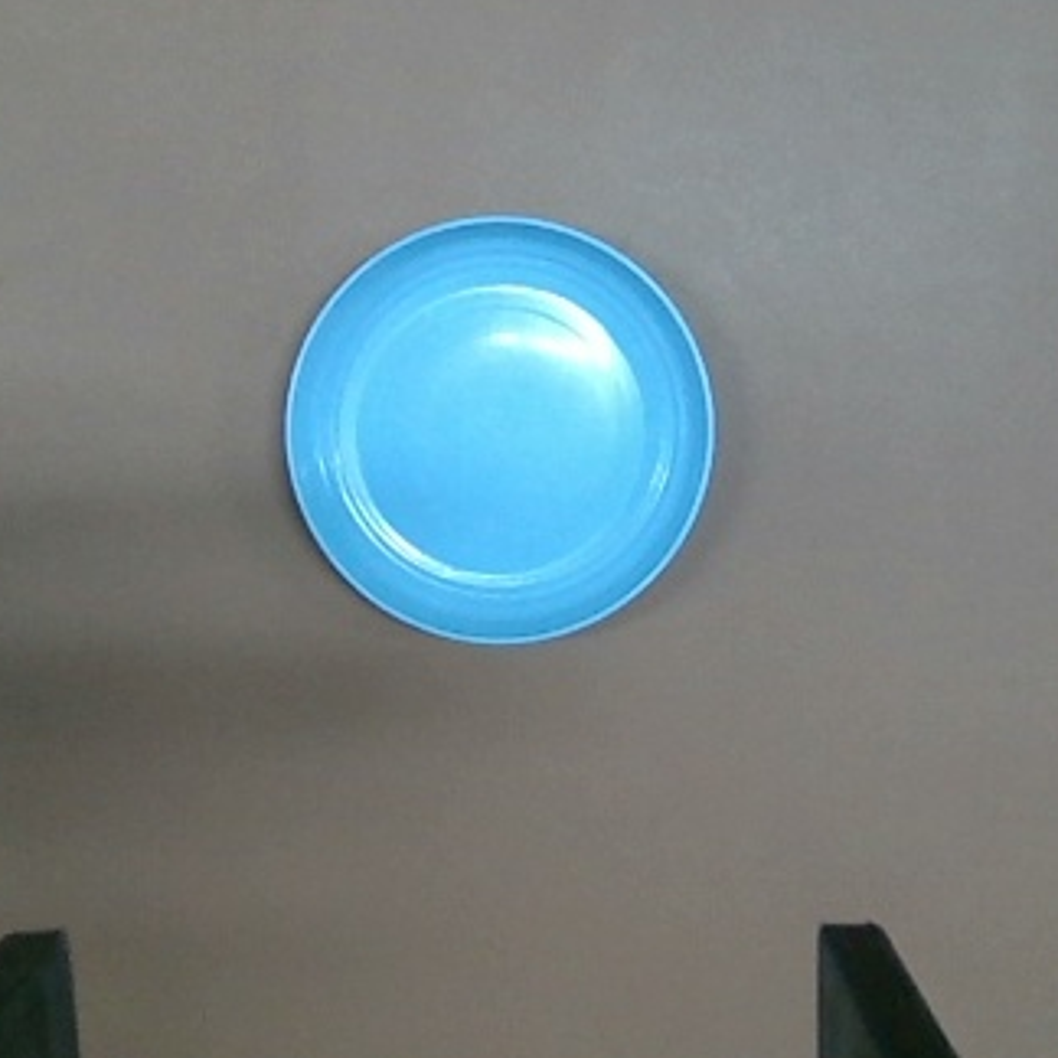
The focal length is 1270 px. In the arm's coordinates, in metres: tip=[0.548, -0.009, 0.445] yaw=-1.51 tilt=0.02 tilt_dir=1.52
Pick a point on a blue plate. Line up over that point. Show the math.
Blue plate: at (501, 406)
Where the gripper would land: (516, 503)
Offset right in the image: about -0.006 m
Offset up in the image: about 0.046 m
Image right, in the arm's axes = (cos(yaw), sin(yaw)) = (cos(-1.51), sin(-1.51)) = (0.061, -0.998)
Image up, in the arm's axes = (-sin(yaw), cos(yaw)) = (0.998, 0.061)
Move = offset right * image right + offset up * image up = -0.006 * (0.061, -0.998) + 0.046 * (0.998, 0.061) = (0.046, 0.009) m
Goal = tip + move = (0.548, -0.009) + (0.046, 0.009) = (0.594, 0.000) m
Distance to move = sqrt(0.046^2 + 0.009^2) = 0.047 m
Lined up before the move (within 0.02 m)? 0.047 >= 0.02, so no
